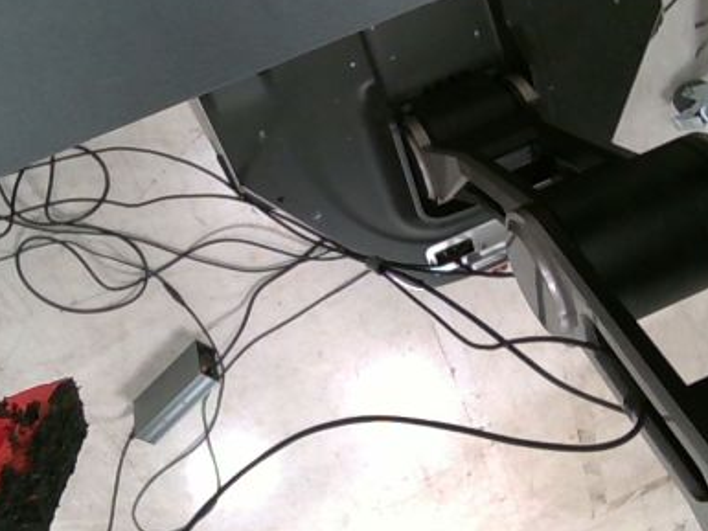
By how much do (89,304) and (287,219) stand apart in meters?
0.562

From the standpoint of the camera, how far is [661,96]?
1465 millimetres

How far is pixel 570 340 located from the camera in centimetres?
57.3

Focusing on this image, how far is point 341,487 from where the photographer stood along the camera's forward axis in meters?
2.025

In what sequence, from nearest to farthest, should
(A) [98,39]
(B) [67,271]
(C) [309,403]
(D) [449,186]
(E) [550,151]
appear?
(A) [98,39] → (E) [550,151] → (D) [449,186] → (B) [67,271] → (C) [309,403]

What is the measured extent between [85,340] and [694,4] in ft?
4.508

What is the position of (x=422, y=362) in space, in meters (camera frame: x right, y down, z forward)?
(0.166, 0.237, 1.759)

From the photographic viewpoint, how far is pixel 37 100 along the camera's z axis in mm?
245

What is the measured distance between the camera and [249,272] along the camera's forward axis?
1.480 m

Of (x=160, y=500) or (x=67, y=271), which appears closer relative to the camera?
(x=67, y=271)

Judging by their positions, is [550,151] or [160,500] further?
[160,500]

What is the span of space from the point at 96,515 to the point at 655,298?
1.600m

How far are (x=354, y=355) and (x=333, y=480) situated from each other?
0.503 metres

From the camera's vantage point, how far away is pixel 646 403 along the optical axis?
487mm

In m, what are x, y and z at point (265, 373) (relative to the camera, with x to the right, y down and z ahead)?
(-0.201, 0.247, 1.645)

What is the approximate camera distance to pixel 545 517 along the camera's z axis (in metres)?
2.407

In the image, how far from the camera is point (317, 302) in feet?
5.139

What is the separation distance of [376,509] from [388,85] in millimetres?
1508

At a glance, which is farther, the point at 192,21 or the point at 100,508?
the point at 100,508

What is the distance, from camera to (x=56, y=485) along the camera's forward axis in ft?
0.297

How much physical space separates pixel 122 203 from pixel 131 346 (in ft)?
1.133

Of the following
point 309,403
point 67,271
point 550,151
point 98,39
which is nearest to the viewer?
point 98,39

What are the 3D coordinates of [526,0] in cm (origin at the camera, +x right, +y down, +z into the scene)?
(22.7, -34.8, 93.2)
